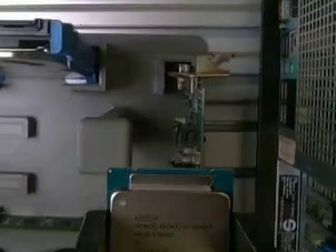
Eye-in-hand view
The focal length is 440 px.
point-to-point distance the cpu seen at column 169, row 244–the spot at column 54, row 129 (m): 0.237
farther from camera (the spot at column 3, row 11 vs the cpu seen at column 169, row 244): spot at column 3, row 11
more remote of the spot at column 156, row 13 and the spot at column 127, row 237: spot at column 156, row 13
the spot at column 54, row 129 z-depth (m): 0.360
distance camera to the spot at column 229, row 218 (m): 0.147
